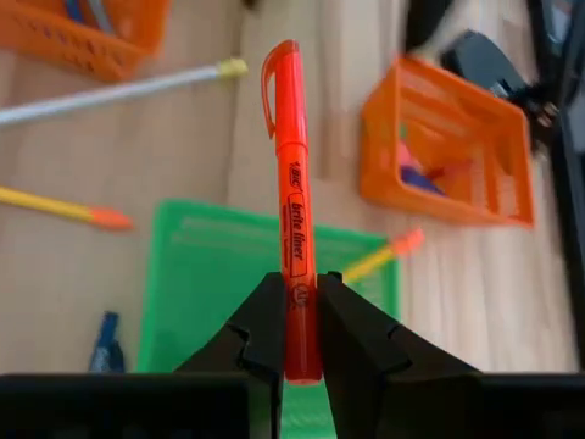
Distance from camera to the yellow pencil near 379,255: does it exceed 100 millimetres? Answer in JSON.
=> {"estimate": true}
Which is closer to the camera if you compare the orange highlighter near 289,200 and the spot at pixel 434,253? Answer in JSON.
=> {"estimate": "orange highlighter near 289,200"}
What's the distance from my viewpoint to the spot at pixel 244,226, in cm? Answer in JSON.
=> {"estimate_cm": 21.7}
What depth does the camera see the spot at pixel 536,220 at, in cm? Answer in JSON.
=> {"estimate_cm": 43.8}
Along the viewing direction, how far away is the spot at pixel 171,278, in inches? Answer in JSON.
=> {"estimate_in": 9.3}
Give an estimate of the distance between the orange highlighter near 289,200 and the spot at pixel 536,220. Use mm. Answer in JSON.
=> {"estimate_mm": 420}
